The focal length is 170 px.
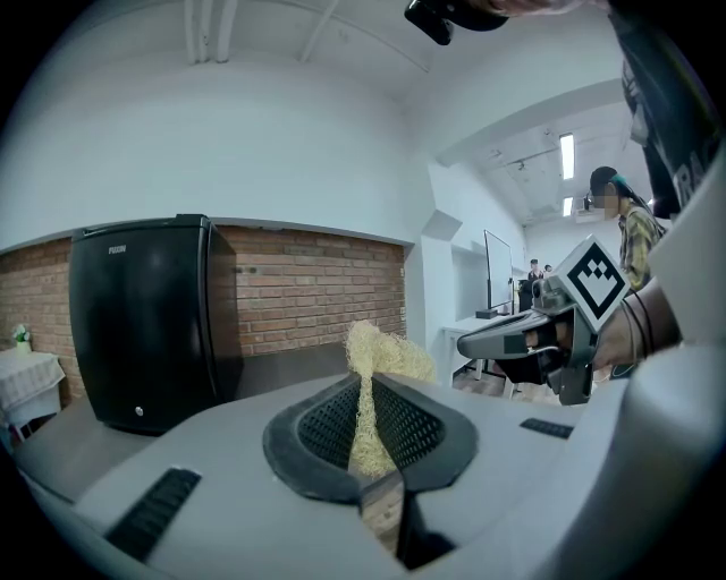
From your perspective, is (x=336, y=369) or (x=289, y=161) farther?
(x=289, y=161)

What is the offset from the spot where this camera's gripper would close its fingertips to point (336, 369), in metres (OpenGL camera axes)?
(-0.118, -0.281, -0.540)

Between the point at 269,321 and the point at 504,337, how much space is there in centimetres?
94.9

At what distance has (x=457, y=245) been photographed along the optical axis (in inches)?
62.80

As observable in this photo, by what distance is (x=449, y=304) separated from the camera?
1.36 meters

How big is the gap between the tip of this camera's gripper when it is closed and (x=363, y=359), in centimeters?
0.9

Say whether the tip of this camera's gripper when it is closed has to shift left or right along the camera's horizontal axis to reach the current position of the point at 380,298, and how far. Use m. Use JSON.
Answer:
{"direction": "right", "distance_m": 0.116}

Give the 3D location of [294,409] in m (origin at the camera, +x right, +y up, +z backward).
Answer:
(-0.028, -0.049, -0.058)

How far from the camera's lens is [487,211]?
226.0cm

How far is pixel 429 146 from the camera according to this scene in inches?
44.94

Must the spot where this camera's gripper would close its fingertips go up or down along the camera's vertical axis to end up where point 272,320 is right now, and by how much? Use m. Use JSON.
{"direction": "down", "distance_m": 0.120}

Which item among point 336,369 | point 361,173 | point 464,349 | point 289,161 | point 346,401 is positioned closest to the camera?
point 346,401

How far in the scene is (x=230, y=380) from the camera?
0.38m

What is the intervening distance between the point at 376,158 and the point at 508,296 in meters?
2.52

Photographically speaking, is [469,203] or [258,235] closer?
[258,235]

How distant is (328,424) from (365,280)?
111.0 centimetres

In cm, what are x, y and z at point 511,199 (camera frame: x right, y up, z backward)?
(377.7, 225.4, -328.8)

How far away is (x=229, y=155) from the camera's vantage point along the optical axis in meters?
0.60

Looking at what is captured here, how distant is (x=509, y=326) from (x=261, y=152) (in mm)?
1162

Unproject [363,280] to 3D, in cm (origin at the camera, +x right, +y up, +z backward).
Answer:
(0.1, 5.0, -116.2)

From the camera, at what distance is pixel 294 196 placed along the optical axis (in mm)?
788

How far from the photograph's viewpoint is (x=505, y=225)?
9.214ft

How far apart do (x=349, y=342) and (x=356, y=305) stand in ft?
3.30

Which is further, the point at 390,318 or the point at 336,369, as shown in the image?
the point at 390,318

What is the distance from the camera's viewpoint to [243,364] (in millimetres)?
572

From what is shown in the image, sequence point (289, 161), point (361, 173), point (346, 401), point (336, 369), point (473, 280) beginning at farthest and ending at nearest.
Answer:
point (473, 280) > point (361, 173) > point (289, 161) > point (336, 369) > point (346, 401)

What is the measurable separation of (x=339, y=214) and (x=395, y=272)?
2.059 ft
